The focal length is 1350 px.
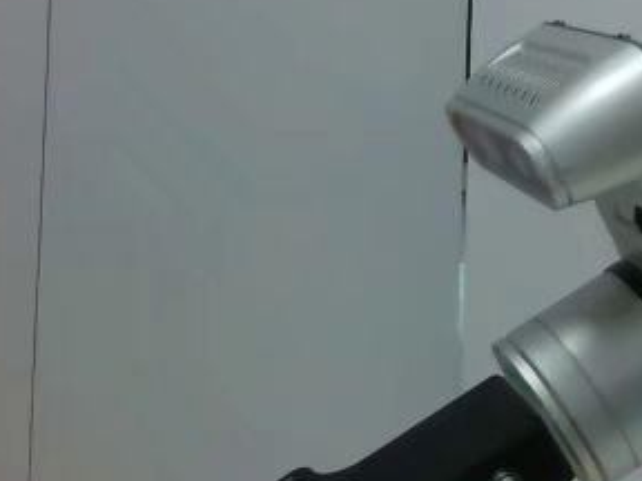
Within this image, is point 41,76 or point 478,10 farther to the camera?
point 478,10

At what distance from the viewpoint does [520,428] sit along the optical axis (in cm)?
40.4

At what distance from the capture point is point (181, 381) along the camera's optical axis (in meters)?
0.695

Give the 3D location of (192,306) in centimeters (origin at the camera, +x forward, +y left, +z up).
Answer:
(70.6, 6.7, -3.4)

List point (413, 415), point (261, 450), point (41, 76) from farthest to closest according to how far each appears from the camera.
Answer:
point (413, 415), point (261, 450), point (41, 76)

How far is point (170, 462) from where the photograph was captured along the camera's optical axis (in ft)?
2.249

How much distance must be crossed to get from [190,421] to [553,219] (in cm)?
34.1

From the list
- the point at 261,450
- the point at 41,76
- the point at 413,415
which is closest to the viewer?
the point at 41,76

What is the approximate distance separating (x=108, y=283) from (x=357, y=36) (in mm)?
282

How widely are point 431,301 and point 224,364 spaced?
24.2 centimetres

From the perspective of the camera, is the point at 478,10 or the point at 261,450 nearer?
the point at 261,450

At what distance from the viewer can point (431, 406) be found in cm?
92.7

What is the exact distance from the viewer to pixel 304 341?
79.4 centimetres

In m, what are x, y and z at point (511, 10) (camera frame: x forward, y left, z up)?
(0.968, -0.131, 0.159)

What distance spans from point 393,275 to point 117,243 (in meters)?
0.274

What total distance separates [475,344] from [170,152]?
1.110ft

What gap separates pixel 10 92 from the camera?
0.600 m

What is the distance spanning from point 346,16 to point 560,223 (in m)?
0.211

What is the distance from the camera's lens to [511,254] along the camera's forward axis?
94.7 centimetres

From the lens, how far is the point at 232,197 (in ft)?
2.424

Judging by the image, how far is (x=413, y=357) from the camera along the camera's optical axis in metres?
0.908

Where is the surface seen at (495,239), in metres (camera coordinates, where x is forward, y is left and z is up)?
(0.954, -0.121, 0.000)
